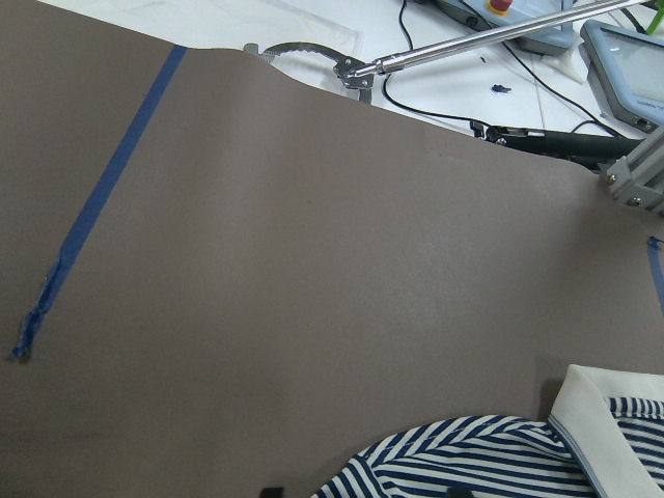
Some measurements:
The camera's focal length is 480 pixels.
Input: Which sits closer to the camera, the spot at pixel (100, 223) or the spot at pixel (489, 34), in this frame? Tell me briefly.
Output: The closer one is the spot at pixel (100, 223).
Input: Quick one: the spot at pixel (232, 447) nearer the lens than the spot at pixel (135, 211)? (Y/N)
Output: Y
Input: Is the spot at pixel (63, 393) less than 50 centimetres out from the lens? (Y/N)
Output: Y
